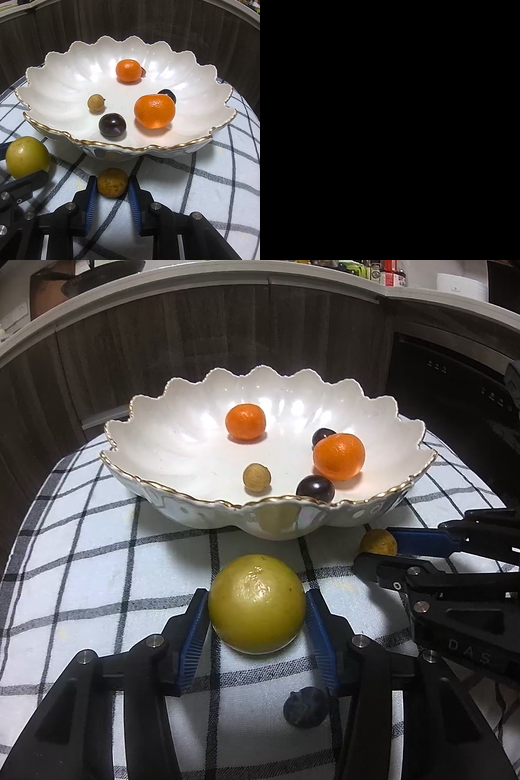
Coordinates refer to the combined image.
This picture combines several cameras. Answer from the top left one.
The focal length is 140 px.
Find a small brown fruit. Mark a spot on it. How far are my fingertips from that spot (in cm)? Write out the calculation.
Where the fingertips would meet: pixel (113, 180), depth ~ 12.9 cm
Small brown fruit: pixel (112, 182), depth ~ 10.9 cm
Forward = object depth - fingertip depth = 10.9 - 12.9 = -2.0 cm
Right of the fingertips ~ -0.1 cm
Down from the fingertips ~ -0.5 cm
Straight-line distance = sqrt(forward**2 + right**2 + down**2) = sqrt((-2.0)**2 + (-0.1)**2 + (-0.5)**2) = 2.1 cm
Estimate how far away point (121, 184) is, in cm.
11.0
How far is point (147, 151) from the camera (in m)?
0.084
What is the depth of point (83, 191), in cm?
9.7
